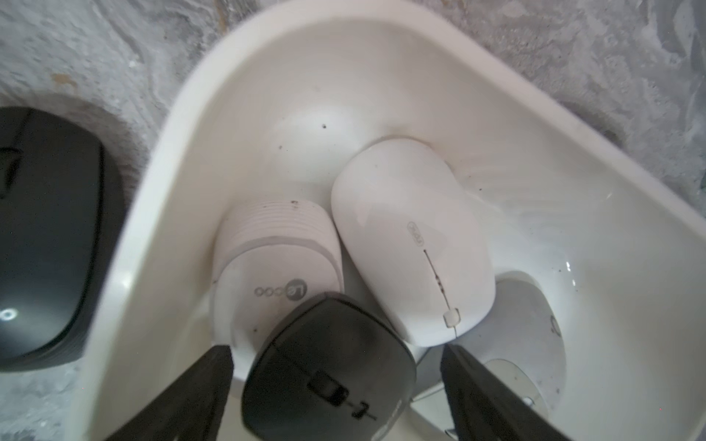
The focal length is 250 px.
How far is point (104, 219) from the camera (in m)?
0.10
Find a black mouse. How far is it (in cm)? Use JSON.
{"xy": [329, 363], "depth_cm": 8.8}
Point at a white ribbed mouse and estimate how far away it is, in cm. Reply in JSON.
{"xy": [275, 259], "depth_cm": 9.7}
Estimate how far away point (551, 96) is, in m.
0.16
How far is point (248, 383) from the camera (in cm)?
8.2
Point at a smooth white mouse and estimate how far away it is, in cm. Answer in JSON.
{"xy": [412, 236], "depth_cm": 11.3}
